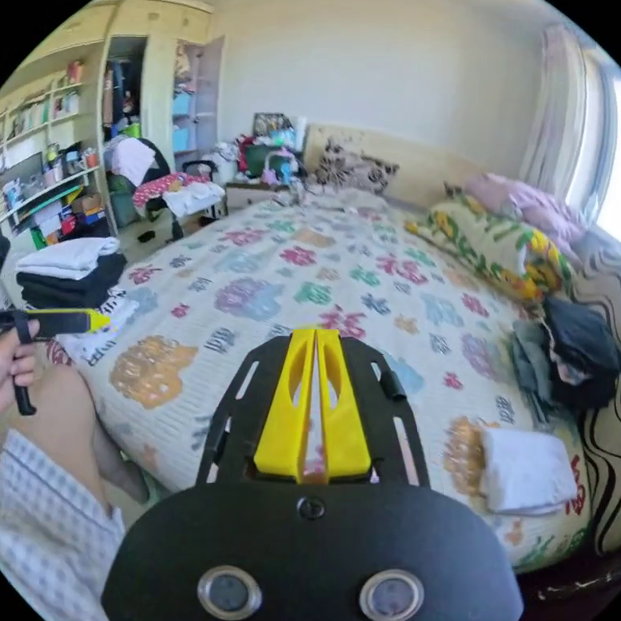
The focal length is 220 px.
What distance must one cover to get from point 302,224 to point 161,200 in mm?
950

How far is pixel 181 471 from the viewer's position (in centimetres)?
26.2

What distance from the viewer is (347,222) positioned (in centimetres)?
127.9

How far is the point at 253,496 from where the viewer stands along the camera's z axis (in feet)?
0.136

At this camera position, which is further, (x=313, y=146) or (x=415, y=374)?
(x=313, y=146)

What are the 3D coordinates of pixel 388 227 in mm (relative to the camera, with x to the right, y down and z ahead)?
(484, -531, 1324)

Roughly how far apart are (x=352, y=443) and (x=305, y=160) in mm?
2470

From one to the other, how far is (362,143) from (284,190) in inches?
35.12

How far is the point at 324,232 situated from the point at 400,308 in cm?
61.6

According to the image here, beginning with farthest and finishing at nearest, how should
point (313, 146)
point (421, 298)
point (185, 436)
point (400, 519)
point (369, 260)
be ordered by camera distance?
point (313, 146) > point (369, 260) > point (421, 298) > point (185, 436) > point (400, 519)

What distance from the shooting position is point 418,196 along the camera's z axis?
6.043 ft

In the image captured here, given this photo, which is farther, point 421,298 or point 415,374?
point 421,298

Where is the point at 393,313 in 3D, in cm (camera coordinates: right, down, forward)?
(23.9, 0.6, 62.1)

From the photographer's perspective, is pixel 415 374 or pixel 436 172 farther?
pixel 436 172

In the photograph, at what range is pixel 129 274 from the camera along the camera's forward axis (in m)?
0.658

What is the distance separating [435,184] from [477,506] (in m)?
2.301

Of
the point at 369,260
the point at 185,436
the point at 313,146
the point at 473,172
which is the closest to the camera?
the point at 185,436

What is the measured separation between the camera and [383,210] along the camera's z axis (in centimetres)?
161.2

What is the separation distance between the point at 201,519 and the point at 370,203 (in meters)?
1.844

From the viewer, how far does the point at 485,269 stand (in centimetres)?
94.9

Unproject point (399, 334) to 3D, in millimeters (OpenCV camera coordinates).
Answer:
(231, 59, 554)

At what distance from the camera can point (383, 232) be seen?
1.226 meters

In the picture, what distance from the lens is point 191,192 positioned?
1.299 metres
